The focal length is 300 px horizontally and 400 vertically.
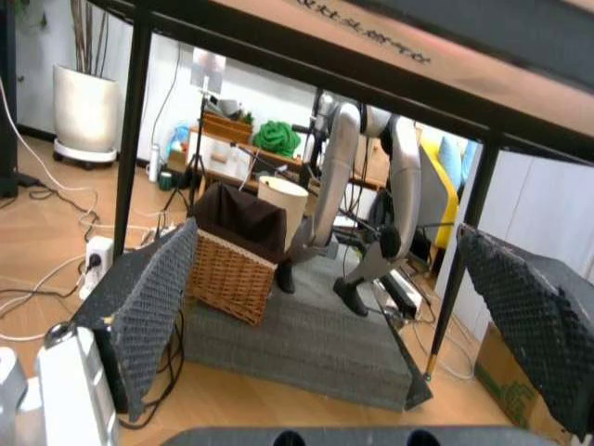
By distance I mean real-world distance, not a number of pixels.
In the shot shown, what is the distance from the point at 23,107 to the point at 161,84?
1.074 metres

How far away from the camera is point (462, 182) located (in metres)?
2.356

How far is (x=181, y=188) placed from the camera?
7.542 feet

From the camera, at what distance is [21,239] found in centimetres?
124.1

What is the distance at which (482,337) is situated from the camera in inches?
63.40

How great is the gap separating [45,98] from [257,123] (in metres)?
1.673

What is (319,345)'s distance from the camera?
3.314ft

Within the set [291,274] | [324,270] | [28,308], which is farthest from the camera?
[324,270]

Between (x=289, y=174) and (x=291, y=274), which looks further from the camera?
(x=289, y=174)

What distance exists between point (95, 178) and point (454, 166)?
2.592m

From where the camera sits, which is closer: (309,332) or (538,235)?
(309,332)

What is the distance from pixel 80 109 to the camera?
1992mm

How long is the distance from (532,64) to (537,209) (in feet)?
4.813

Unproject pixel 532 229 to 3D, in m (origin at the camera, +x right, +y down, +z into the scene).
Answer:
(1.122, 0.021, 1.403)

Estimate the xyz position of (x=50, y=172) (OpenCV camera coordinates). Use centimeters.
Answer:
(-156.1, -24.2, 190.3)

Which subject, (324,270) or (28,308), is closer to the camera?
(28,308)

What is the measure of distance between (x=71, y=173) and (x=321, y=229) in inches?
72.64

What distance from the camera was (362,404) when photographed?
3.301ft

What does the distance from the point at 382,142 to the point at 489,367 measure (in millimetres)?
850

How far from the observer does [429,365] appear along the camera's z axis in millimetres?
1170

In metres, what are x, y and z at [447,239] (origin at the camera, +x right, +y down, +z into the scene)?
(1.064, 0.084, 2.075)

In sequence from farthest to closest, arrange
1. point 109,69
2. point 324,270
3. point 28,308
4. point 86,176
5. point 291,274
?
point 109,69, point 86,176, point 324,270, point 291,274, point 28,308

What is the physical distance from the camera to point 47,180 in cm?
178.8
